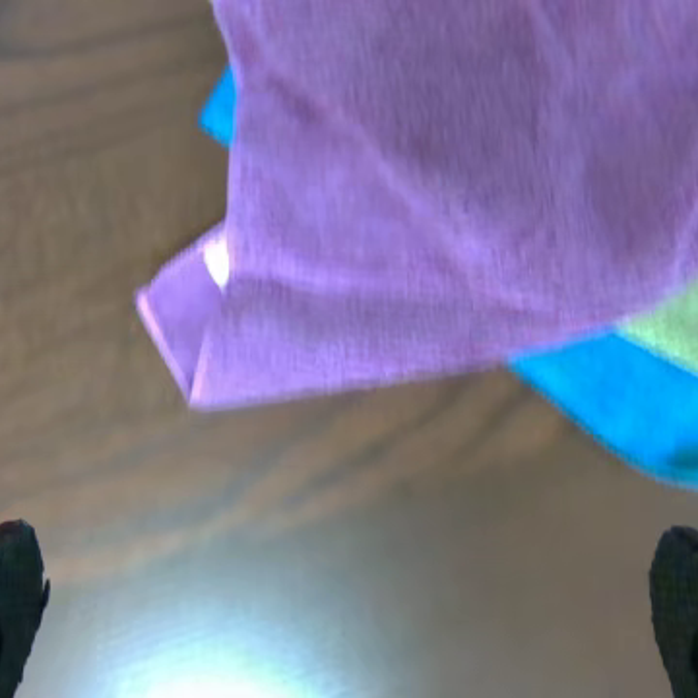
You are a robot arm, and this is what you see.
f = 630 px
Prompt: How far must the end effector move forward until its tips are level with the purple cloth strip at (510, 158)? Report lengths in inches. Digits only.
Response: 7.7

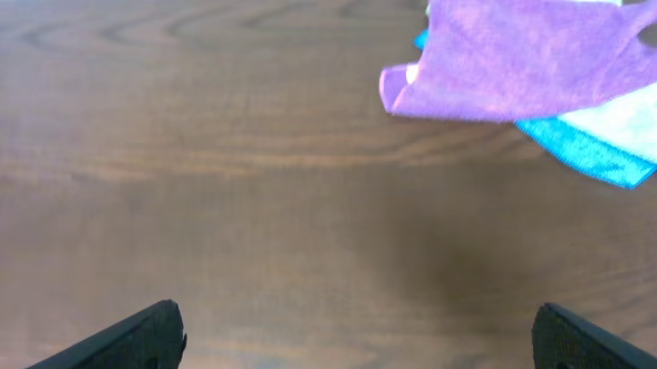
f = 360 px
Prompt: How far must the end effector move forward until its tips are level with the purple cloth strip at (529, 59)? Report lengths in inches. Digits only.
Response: 14.0

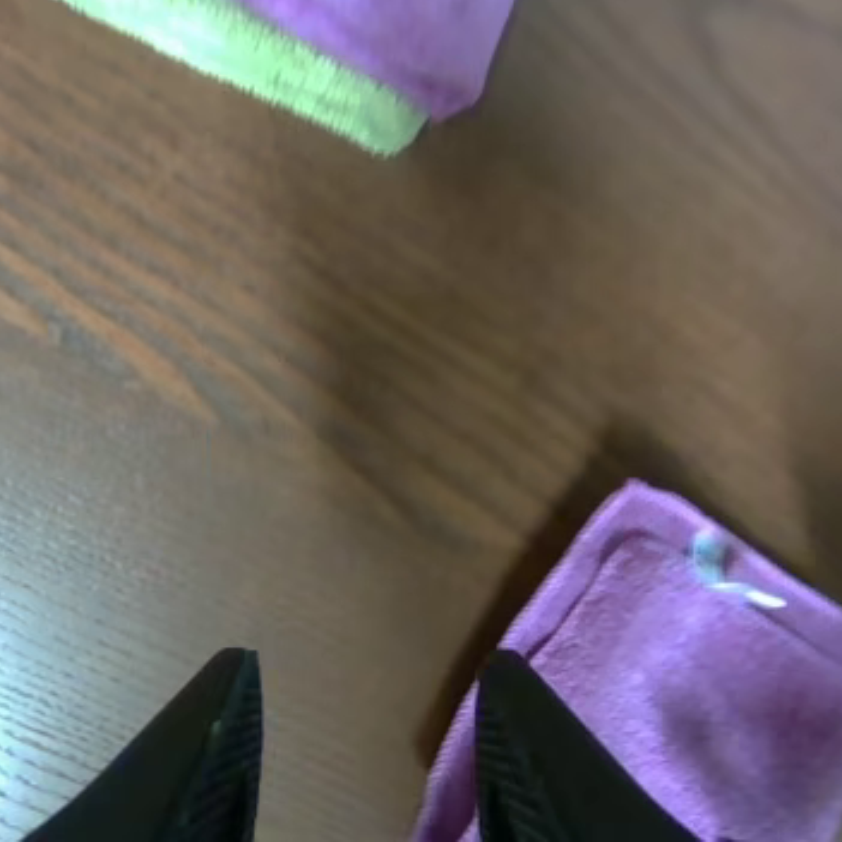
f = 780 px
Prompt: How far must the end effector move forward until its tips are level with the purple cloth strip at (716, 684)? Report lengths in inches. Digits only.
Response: 5.5

